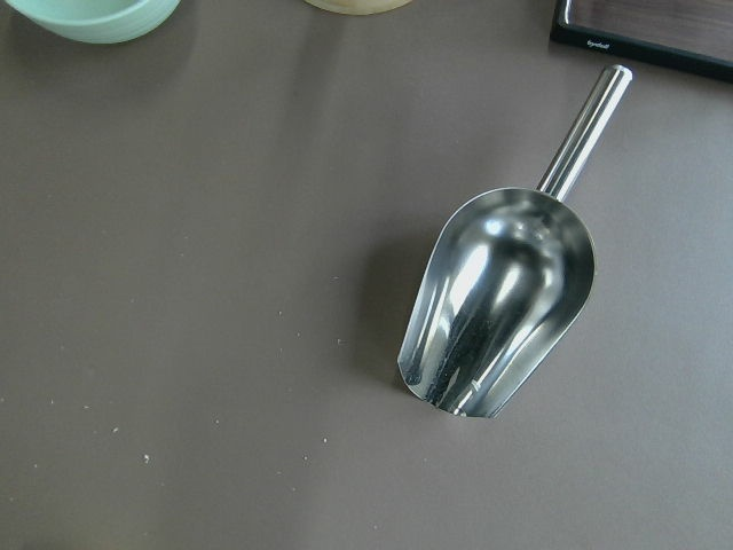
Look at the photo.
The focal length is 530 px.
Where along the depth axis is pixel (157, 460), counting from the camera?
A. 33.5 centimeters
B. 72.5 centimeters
A
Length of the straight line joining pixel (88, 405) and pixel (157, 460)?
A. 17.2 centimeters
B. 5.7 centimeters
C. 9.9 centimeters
B
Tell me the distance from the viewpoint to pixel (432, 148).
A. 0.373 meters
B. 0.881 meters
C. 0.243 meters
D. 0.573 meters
A
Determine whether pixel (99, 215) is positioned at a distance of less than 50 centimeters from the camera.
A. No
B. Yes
B
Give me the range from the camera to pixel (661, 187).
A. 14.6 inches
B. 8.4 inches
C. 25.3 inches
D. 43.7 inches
A
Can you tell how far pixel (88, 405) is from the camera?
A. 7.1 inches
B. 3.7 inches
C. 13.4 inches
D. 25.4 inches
C
